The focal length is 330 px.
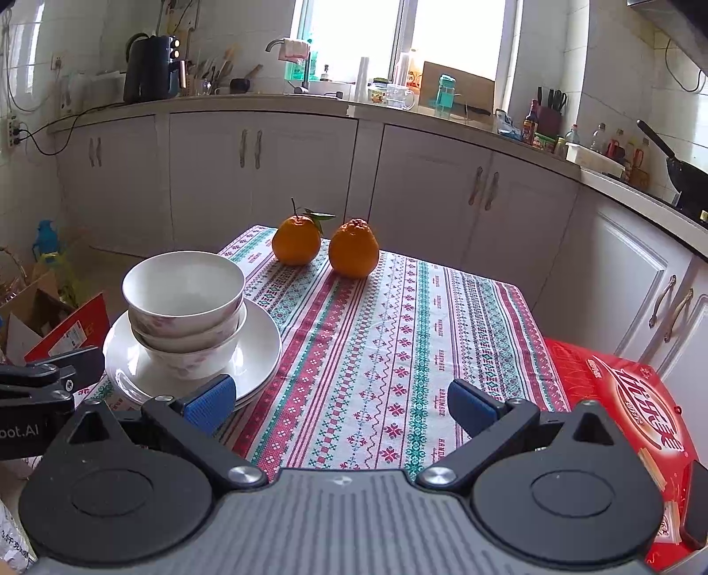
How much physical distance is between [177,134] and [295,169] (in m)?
0.522

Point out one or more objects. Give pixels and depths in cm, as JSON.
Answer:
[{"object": "bowls", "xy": [186, 319], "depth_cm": 22.2}]

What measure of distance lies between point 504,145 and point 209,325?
3.528 feet

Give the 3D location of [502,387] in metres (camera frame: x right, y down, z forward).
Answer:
(0.198, 0.104, 0.366)

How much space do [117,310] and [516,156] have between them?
1.700 m

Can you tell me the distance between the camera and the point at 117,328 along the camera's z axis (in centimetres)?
28.5

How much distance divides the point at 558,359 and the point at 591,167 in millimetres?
948

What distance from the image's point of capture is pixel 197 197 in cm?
120.1

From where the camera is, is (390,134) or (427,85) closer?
(390,134)

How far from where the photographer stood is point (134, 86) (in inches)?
37.24

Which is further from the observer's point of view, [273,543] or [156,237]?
[156,237]

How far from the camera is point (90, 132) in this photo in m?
1.049

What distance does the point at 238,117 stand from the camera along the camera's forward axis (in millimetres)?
1011

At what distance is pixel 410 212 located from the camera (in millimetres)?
1131

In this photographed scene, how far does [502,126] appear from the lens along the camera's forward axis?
1.234 m

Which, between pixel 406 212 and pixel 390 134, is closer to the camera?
pixel 390 134

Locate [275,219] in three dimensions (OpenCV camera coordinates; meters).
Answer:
(-0.260, -0.323, 1.216)

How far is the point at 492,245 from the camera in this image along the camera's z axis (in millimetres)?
1139
